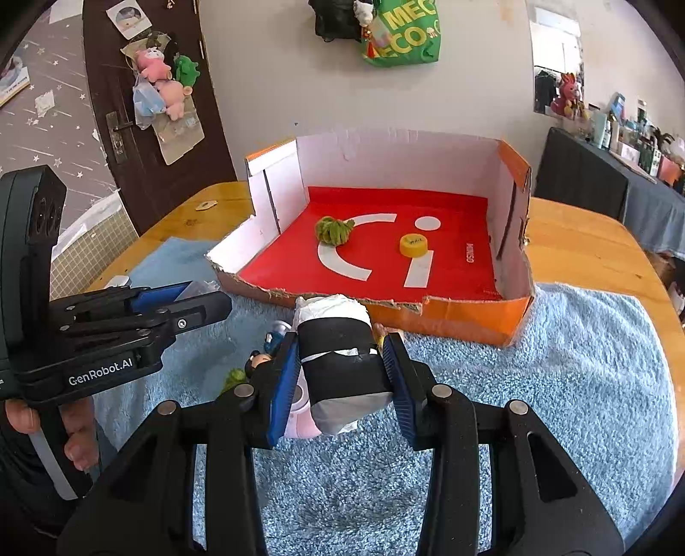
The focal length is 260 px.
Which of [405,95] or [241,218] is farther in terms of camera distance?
[405,95]

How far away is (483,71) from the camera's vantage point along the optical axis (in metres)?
0.77

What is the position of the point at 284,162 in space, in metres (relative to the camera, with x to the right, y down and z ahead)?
(-0.073, -0.147, 0.323)

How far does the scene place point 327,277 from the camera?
0.830 ft

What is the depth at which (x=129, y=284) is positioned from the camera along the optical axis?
305 millimetres

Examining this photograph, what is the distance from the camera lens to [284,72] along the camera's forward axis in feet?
3.47

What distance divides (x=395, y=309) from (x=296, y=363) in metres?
0.08

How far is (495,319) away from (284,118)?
1.47m

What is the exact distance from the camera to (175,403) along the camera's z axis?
0.209 feet

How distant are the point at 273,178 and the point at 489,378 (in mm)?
309

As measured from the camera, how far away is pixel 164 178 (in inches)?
42.57

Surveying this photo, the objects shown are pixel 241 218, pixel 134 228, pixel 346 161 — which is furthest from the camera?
pixel 134 228

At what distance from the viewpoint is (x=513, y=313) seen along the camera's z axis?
141 mm

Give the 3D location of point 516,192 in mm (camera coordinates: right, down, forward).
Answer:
(158, -73, 191)

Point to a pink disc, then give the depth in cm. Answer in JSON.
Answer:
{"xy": [300, 421], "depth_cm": 13.4}

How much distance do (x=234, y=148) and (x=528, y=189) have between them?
5.659 feet

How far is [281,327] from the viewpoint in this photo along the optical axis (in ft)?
0.66

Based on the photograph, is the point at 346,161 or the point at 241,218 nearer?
the point at 346,161
